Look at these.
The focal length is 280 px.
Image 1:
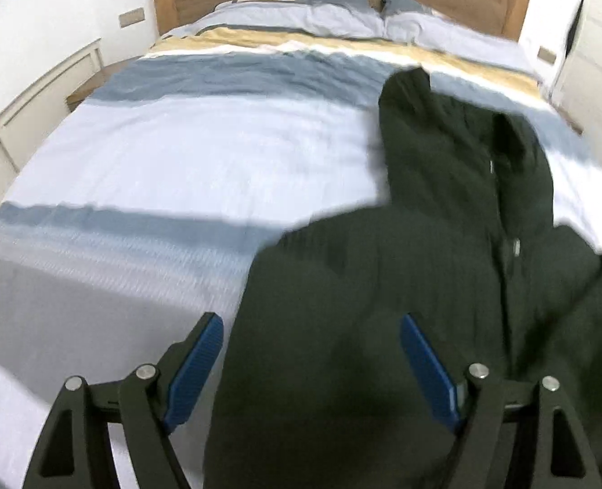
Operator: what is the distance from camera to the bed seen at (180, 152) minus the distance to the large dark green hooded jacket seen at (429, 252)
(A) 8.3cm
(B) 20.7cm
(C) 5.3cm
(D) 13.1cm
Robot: D
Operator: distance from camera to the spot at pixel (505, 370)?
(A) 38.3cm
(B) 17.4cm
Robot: B
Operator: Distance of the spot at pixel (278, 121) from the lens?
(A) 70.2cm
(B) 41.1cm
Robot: B
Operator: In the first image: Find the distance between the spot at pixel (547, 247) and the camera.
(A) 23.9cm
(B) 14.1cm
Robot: A
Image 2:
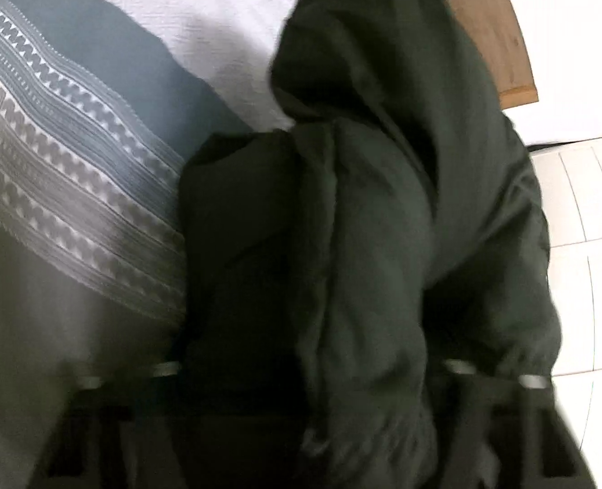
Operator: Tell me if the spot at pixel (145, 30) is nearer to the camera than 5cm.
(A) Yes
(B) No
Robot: B
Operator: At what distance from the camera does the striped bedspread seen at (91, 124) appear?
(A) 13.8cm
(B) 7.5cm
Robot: B
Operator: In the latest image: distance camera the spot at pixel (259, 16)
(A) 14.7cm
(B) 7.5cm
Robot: A
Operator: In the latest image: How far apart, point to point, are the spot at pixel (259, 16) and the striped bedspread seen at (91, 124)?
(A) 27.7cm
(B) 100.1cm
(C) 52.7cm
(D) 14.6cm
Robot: D
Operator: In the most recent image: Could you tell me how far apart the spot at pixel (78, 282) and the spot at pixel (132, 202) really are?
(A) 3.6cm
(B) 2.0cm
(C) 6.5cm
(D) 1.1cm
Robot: A
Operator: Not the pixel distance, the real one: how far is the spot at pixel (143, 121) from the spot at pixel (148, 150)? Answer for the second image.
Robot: 1.3cm.
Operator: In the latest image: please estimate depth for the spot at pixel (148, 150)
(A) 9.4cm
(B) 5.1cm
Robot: A
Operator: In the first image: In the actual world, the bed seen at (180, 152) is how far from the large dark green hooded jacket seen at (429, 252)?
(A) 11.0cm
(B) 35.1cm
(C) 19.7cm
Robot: B
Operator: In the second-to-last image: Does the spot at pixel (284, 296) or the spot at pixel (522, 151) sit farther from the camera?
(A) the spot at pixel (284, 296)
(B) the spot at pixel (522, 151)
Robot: B
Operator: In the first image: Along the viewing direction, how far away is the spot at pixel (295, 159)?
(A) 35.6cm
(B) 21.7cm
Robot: A
